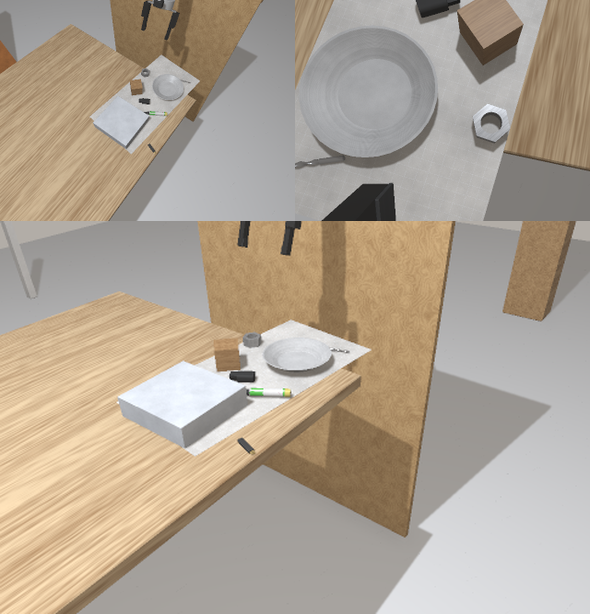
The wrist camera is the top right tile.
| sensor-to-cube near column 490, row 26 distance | 0.311 m |
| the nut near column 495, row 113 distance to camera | 0.328 m |
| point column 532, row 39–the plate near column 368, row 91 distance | 0.209 m |
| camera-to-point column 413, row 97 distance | 0.354 m |
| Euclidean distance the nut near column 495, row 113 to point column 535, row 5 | 0.156 m |
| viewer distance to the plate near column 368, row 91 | 0.363 m |
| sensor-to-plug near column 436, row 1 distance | 0.360 m |
